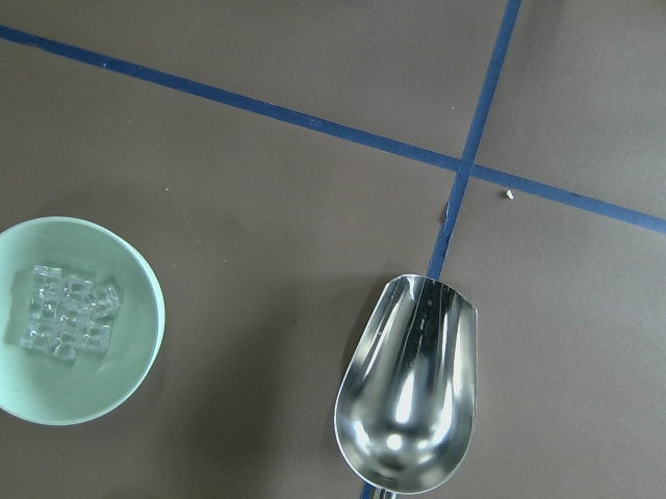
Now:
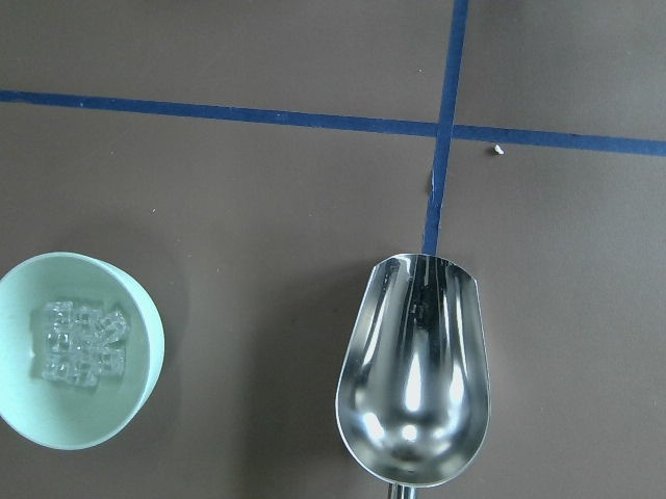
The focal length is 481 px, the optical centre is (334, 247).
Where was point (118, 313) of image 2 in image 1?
[111, 287]
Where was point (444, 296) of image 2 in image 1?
[445, 321]
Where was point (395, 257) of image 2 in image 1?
[405, 276]
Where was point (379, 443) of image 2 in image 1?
[365, 449]
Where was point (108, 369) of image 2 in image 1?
[94, 345]
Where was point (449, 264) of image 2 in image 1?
[455, 292]
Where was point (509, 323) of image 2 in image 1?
[493, 352]
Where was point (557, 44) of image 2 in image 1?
[574, 111]
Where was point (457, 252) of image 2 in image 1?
[458, 280]
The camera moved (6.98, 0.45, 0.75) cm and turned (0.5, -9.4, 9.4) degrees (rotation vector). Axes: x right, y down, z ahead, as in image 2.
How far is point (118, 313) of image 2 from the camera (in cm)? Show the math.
Match in image 1: (111, 287)
Lens distortion: small
Corrected for the turn = (111, 287) rotated by (-0.5, 9.4, -9.4) degrees = (209, 316)
Parallax in x = 209 - 118 = 91 px
Pixels from centre = 209 - 334 = -125 px
Depth = (focal length * move right - pixels from centre * move ahead) / parallax = (481 * 6.98 - (-125) * 0.75) / 91 = (3357.38 - (-93.75)) / 91 = 3451.13 / 91 = 37.9 cm
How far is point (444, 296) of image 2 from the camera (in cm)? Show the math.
Match in image 1: (445, 321)
Lens distortion: small
Corrected for the turn = (445, 321) rotated by (-0.5, 9.4, -9.4) degrees = (544, 303)
Parallax in x = 544 - 444 = 100 px
Pixels from centre = 544 - 334 = 210 px
Depth = (focal length * move right - pixels from centre * move ahead) / parallax = (481 * 6.98 - 210 * 0.75) / 100 = (3357.38 - 157.5) / 100 = 3199.88 / 100 = 32.0 cm
